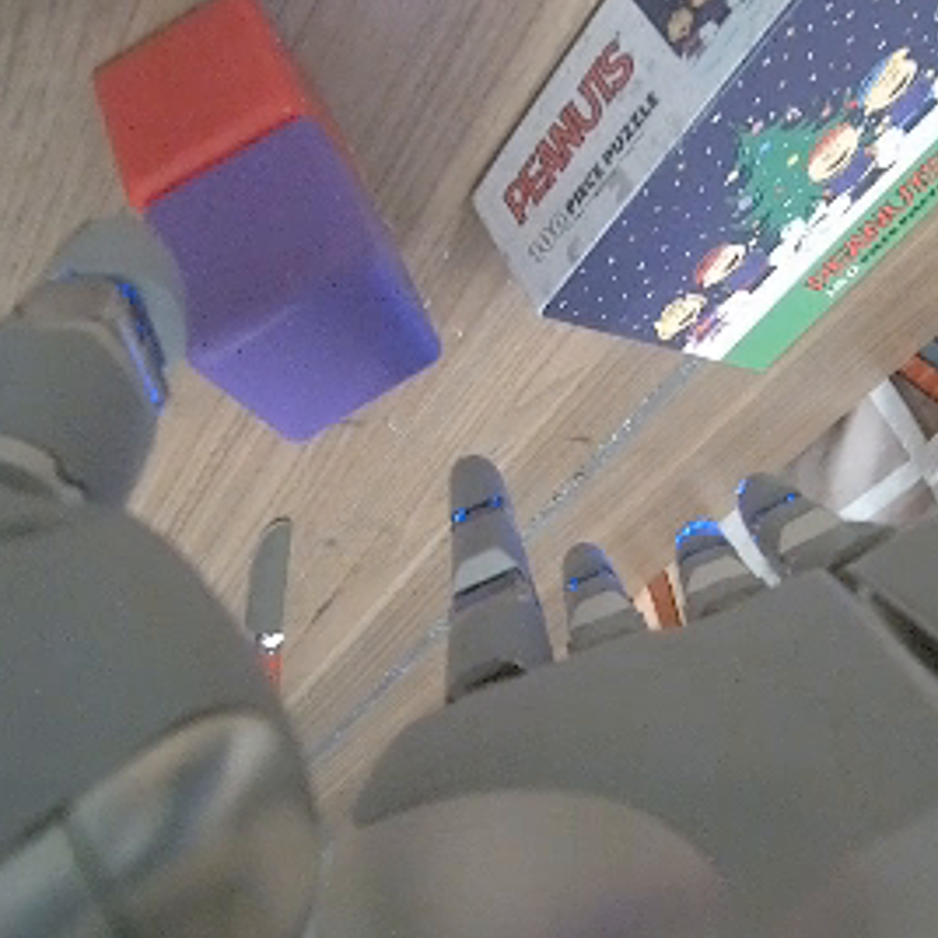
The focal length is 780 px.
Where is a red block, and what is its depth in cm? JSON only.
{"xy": [204, 85], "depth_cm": 17.1}
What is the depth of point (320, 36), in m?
0.20
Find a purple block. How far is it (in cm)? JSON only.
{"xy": [306, 320], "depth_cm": 15.4}
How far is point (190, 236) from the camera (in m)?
0.16
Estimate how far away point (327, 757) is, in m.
0.71
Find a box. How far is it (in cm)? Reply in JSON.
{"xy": [810, 61], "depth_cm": 21.1}
